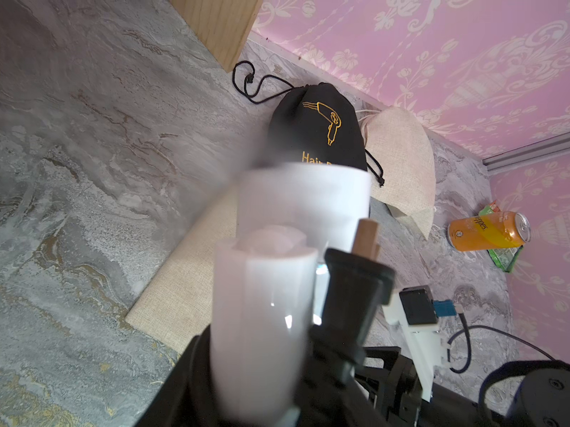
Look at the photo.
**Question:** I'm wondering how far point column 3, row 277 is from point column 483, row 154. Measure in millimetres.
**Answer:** 1046

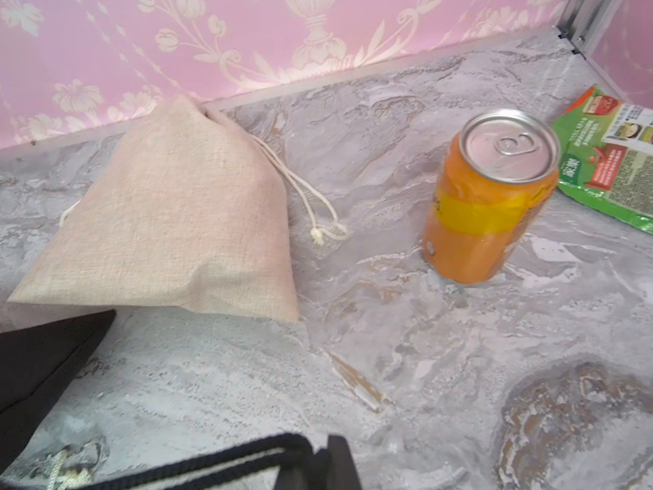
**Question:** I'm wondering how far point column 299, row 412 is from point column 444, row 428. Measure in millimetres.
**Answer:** 100

